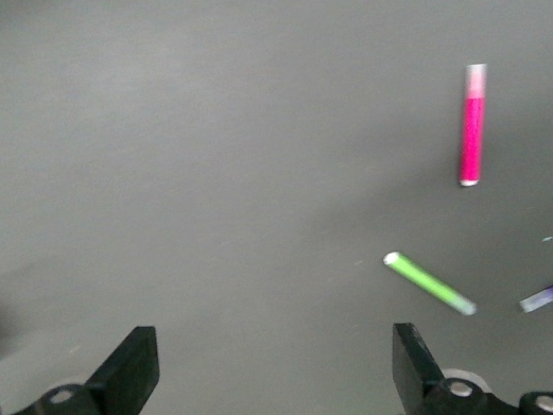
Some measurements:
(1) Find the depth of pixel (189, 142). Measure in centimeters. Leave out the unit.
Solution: 45.7
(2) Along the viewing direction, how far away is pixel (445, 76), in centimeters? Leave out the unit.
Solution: 42.5
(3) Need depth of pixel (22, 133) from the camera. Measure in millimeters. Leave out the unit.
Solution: 461
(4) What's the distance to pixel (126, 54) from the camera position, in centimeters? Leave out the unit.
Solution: 43.2
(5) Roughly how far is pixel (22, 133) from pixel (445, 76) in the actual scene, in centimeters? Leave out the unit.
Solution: 46.1
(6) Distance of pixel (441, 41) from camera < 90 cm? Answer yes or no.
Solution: yes
